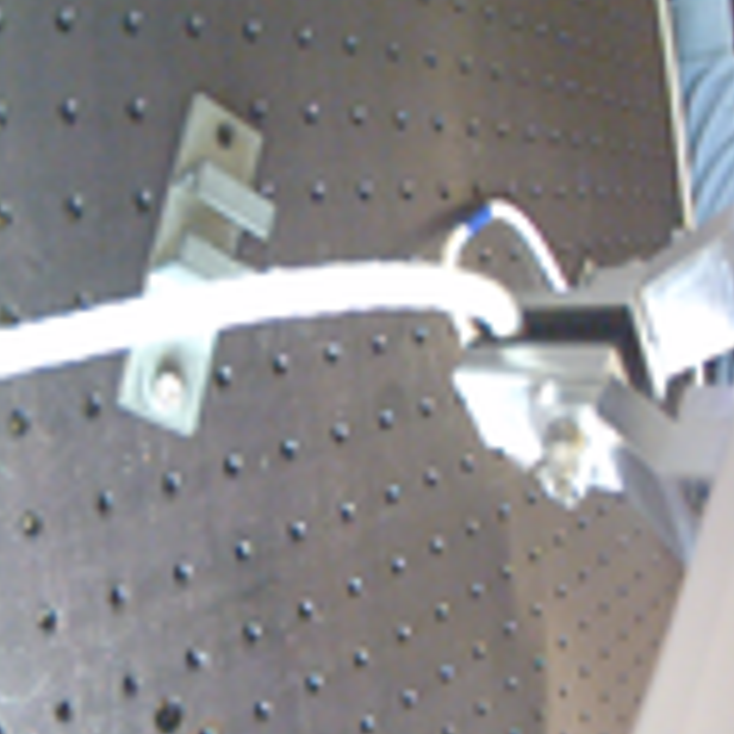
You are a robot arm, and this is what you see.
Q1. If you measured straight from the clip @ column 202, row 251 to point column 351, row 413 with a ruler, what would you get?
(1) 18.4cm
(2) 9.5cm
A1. (2)

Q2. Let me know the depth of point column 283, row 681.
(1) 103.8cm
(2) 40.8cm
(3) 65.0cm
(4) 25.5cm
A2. (4)

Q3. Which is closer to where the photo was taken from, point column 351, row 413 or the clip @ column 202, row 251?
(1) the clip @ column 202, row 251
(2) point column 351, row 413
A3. (1)

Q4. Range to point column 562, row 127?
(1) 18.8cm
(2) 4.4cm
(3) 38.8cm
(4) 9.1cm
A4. (3)

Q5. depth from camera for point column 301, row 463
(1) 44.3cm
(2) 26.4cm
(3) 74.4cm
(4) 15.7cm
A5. (2)

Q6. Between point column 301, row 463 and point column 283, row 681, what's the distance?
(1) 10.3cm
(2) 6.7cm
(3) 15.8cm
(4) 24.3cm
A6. (2)

